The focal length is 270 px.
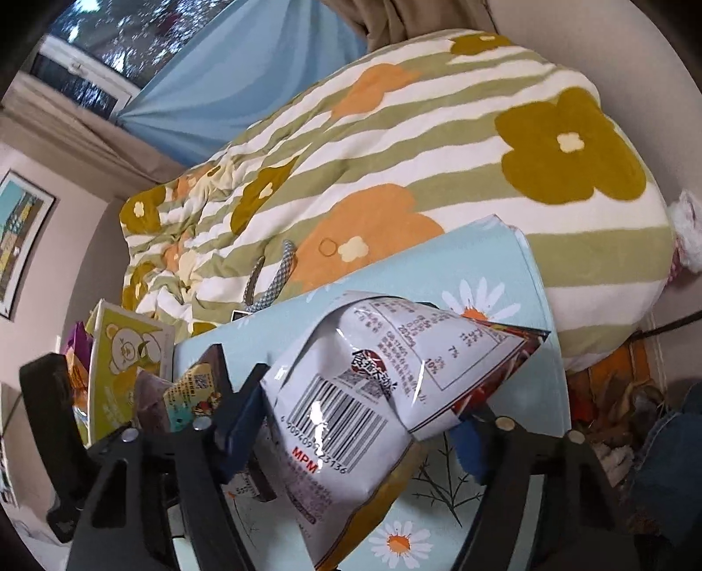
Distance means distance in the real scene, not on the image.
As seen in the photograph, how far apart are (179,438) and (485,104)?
617 millimetres

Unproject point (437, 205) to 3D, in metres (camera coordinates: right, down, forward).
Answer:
(0.132, -0.144, 0.382)

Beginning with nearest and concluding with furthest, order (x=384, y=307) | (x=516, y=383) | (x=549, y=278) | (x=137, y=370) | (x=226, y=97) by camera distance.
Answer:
(x=384, y=307), (x=516, y=383), (x=137, y=370), (x=549, y=278), (x=226, y=97)

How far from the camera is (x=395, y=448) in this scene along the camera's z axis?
0.074 metres

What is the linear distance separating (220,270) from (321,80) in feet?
2.463

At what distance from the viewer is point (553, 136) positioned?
0.284 m

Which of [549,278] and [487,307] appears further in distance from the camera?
[549,278]

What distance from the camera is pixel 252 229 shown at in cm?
57.6

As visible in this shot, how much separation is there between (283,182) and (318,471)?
66.7cm

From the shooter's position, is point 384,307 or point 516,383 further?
point 516,383

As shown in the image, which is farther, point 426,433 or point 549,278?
point 549,278

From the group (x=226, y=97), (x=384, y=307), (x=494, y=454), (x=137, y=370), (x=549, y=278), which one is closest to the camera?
(x=494, y=454)

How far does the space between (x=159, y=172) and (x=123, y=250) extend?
0.475 metres

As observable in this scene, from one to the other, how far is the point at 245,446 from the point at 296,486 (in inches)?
0.92

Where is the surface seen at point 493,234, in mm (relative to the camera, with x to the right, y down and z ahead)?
(89, -41, 148)

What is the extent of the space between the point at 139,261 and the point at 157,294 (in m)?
0.402

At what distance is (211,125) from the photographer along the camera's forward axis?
1.093 meters

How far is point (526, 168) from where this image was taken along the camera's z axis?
1.023 ft

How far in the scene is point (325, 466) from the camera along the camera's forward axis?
0.075 m

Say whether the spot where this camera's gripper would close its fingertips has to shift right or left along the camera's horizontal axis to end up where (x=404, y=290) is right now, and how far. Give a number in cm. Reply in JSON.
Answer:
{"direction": "right", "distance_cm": 3.2}

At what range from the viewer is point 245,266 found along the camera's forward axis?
578mm

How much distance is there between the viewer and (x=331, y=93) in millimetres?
652

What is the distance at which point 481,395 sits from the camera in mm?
74

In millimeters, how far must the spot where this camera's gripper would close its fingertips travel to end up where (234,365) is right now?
147

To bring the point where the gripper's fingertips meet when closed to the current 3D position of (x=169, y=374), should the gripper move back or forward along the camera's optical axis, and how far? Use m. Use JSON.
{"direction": "forward", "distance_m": 0.156}

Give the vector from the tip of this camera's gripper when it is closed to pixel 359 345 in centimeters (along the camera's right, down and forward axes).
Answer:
(0.2, -2.1, -3.7)

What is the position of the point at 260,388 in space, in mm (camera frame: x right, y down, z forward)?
(-36, 35, 99)
